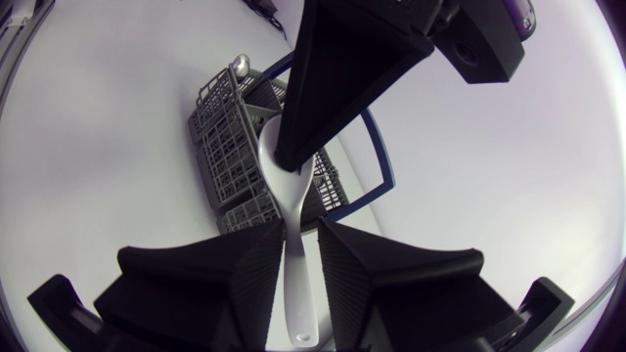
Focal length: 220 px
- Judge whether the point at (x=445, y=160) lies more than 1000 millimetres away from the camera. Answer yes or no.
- no
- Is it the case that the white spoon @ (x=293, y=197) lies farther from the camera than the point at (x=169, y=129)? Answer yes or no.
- no
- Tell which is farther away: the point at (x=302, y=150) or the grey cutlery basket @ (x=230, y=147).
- the grey cutlery basket @ (x=230, y=147)
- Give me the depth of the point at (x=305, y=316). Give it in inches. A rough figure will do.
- roughly 4 inches
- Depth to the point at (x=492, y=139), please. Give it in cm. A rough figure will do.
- roughly 51 centimetres
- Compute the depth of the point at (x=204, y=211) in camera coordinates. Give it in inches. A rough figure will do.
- roughly 10 inches
